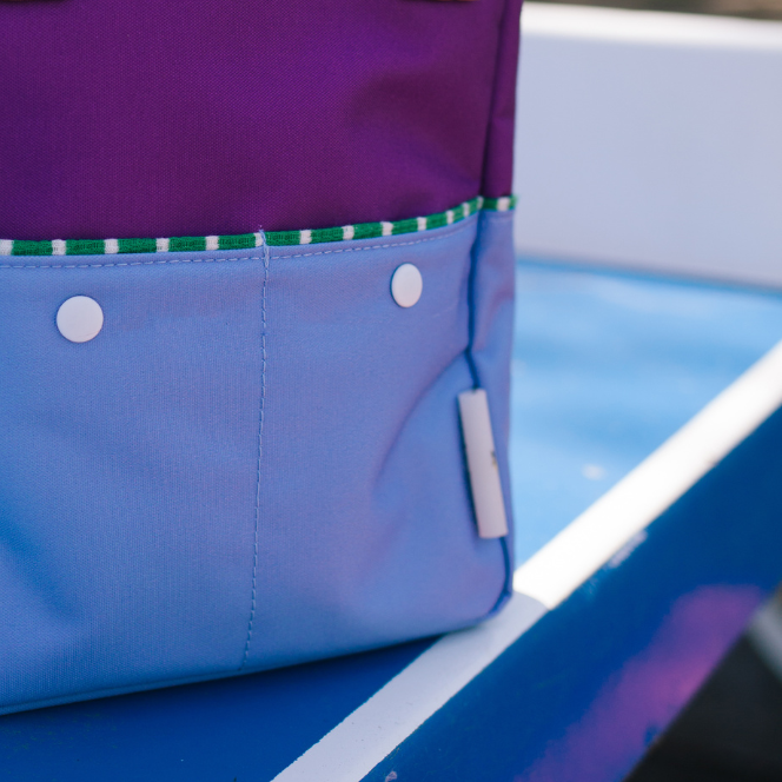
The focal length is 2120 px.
[request] Give an estimate of the overall length of the small white label tag.
[A] 5.2 cm
[B] 21.4 cm
[C] 43.5 cm
[D] 10.5 cm
[reply] A
[request] What's the depth of the purple fabric upper section @ (152, 26) in this frame?
[A] 35.4 cm
[B] 18.5 cm
[C] 9.6 cm
[D] 68.0 cm
[reply] D
[request] Estimate depth: the light blue fabric lower section @ (125, 458).
[A] 121.0 cm
[B] 68.1 cm
[C] 21.6 cm
[D] 38.3 cm
[reply] B
